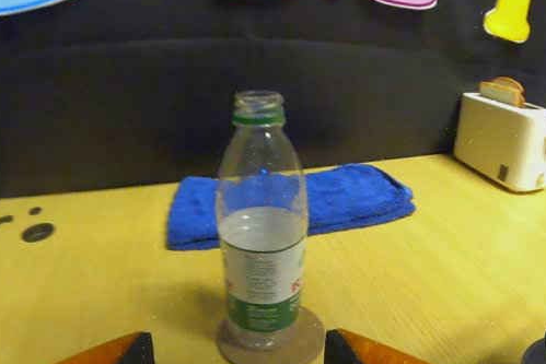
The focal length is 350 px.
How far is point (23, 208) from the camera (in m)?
0.542
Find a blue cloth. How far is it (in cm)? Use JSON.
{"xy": [357, 197], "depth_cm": 47.1}
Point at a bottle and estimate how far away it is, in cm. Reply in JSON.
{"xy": [259, 197], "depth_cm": 20.8}
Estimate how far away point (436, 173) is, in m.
0.560
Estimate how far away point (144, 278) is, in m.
0.378
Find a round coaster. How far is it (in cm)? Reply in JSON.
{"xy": [275, 361], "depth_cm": 25.8}
